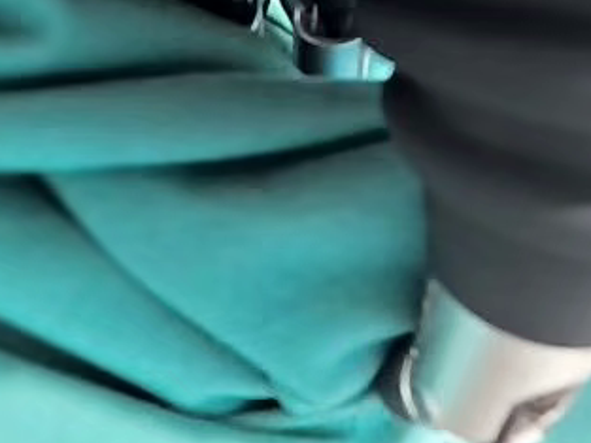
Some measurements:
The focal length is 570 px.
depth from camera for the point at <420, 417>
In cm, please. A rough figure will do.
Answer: 10 centimeters
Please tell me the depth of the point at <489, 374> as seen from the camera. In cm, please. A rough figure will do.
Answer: 9 centimeters
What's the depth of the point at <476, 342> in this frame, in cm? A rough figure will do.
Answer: 9 centimeters
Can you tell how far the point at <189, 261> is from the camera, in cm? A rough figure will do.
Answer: 8 centimeters
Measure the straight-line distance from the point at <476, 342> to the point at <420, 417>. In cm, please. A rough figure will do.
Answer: 2 centimeters
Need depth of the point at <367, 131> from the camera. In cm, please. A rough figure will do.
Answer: 9 centimeters
